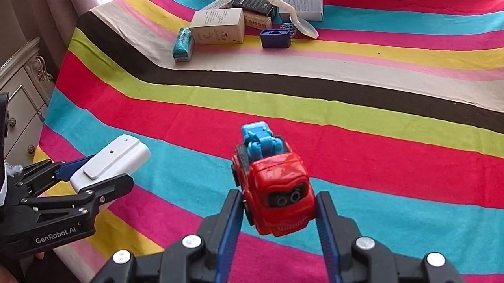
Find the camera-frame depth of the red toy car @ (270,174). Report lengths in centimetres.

10.2 cm.

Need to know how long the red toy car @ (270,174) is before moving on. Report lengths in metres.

0.061 m.

